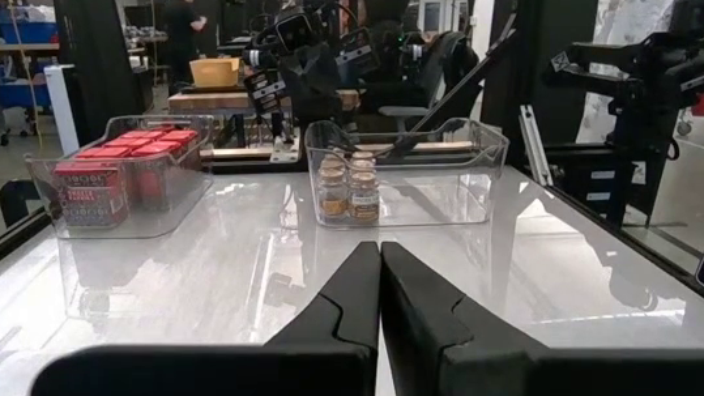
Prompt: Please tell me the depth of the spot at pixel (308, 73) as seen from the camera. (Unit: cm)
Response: 53

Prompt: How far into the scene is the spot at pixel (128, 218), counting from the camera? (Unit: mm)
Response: 528

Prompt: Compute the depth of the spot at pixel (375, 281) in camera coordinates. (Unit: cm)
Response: 8

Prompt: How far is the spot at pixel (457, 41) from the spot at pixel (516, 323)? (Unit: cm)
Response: 186

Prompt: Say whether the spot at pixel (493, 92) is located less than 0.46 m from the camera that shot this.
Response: no

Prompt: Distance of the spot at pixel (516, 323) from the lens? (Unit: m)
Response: 0.36

